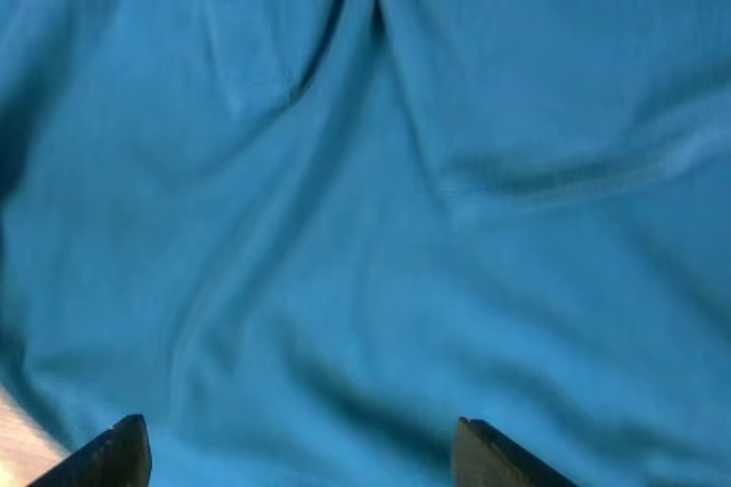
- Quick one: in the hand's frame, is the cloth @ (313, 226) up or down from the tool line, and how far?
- Down: 2.0 centimeters
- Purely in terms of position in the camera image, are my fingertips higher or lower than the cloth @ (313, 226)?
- Lower
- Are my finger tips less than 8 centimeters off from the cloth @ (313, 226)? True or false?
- False
